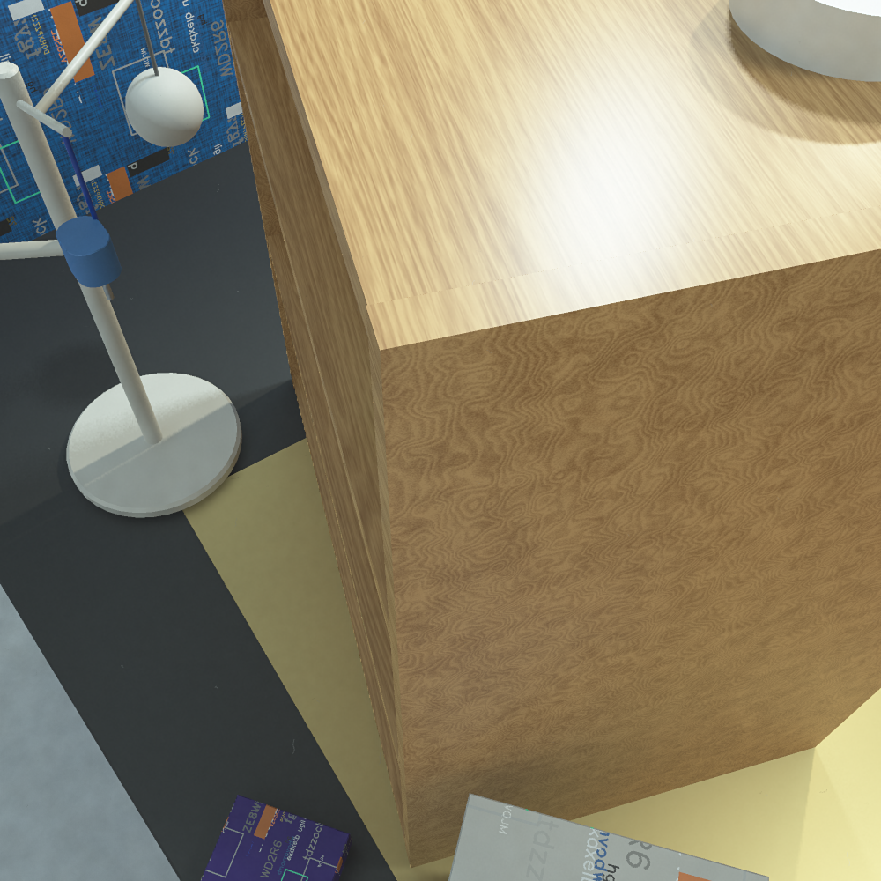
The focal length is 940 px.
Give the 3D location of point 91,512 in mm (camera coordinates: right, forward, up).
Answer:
(-306, 820, -63)

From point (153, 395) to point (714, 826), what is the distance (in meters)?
0.600

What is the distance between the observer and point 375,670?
1.767 feet

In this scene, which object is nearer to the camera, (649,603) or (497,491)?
(497,491)

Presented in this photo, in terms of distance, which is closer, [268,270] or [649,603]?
[649,603]

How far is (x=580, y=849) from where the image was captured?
46.6 centimetres

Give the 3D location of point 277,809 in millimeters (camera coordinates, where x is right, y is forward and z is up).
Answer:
(-114, 653, -257)

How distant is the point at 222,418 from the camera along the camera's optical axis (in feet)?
2.825

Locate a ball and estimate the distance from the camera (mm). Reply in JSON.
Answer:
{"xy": [164, 107], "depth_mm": 680}

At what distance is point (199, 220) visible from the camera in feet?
3.400

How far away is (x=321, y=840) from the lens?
2.106ft

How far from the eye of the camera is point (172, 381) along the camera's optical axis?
88.5cm

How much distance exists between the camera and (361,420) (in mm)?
416

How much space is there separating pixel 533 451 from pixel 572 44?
12.0 centimetres

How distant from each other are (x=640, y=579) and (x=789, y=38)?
0.186 meters

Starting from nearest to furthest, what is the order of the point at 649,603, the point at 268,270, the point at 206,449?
the point at 649,603 → the point at 206,449 → the point at 268,270

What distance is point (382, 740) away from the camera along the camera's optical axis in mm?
694
